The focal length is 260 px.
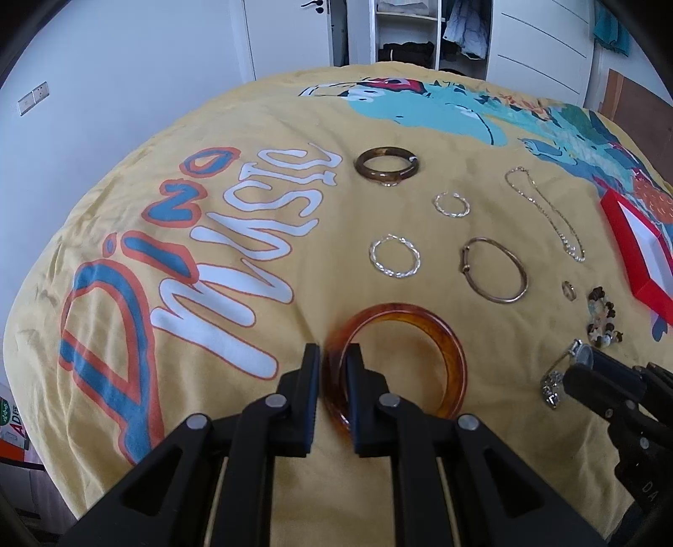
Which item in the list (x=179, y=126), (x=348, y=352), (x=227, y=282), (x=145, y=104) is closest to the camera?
(x=348, y=352)

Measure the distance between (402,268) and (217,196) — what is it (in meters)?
0.204

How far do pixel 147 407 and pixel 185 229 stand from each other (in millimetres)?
163

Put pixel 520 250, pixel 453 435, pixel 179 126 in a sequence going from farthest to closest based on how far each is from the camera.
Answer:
pixel 179 126 > pixel 520 250 > pixel 453 435

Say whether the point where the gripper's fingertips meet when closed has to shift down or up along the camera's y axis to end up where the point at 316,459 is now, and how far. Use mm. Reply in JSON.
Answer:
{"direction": "down", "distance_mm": 56}

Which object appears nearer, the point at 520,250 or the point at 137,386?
the point at 137,386

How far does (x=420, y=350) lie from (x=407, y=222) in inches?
4.71

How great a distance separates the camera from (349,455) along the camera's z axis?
11.2 cm

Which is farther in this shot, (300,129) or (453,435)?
(300,129)

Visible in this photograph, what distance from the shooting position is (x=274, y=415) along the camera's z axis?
0.072 m

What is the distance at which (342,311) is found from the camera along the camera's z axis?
165mm

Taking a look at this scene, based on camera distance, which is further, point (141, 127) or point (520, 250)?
point (141, 127)

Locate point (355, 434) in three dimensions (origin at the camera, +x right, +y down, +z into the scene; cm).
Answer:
(0.7, 4.6, 6.9)

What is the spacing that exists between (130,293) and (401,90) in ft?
2.286

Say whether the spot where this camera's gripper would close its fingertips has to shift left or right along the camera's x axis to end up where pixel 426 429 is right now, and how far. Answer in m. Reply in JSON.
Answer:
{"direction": "right", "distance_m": 0.027}

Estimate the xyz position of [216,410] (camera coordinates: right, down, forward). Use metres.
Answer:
(-0.066, 0.072, 0.124)

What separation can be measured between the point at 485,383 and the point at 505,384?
0.65 inches

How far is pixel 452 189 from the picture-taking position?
252mm

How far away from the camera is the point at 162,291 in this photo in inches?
6.69

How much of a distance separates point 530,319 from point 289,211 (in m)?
0.225

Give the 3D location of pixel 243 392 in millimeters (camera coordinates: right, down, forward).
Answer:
(-51, 62, 131)

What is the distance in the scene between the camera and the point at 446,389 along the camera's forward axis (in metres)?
0.129

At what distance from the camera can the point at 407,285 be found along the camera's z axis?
17.9cm

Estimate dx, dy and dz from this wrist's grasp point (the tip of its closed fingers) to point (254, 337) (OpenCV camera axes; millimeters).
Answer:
(-48, -2, 20)

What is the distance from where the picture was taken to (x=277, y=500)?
0.096 meters

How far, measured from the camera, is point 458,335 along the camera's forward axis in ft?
0.507

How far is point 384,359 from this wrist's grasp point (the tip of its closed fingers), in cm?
3.6
